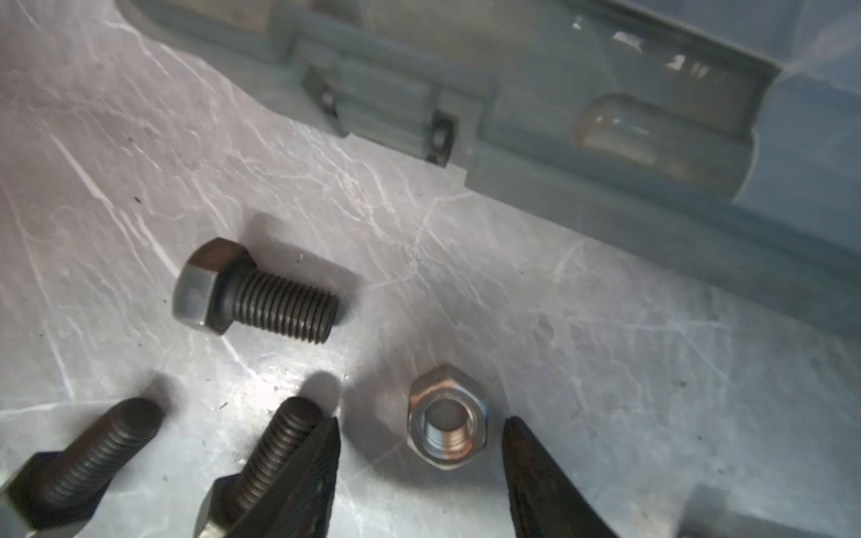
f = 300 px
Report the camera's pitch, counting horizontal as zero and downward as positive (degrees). 86 deg
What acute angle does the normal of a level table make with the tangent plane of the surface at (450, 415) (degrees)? 86 deg
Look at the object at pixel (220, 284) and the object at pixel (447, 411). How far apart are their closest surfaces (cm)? 2.9 centimetres
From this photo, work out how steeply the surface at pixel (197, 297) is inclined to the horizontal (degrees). 6 deg
